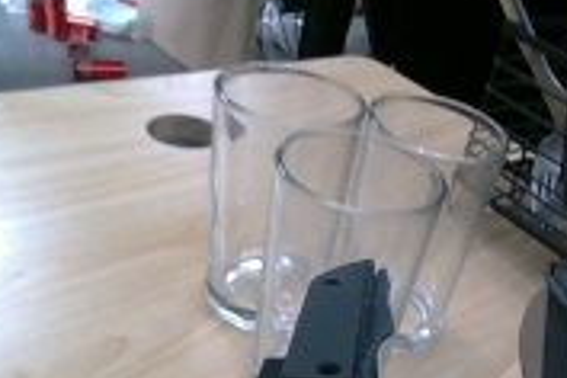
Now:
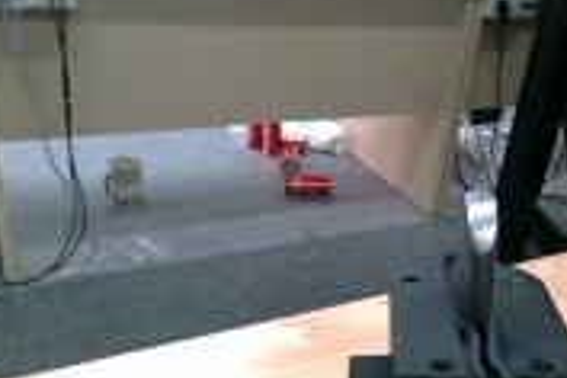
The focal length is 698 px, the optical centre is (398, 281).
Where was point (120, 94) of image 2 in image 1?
out of view
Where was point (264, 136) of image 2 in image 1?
[47, 17]
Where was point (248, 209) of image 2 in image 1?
[29, 93]
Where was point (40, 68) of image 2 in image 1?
out of view
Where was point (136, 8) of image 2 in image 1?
out of view
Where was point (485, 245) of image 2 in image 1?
moved
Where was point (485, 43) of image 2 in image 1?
out of view
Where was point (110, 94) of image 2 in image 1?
out of view
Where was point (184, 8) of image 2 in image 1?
out of view
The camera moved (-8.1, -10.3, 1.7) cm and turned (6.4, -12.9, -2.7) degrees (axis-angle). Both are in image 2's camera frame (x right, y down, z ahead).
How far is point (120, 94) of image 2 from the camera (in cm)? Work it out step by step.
Same point in image 1: out of view, so can't triangulate
Depth ≈ 145.4 cm
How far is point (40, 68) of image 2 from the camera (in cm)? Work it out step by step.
Same point in image 1: out of view, so can't triangulate
Depth ≈ 134.1 cm
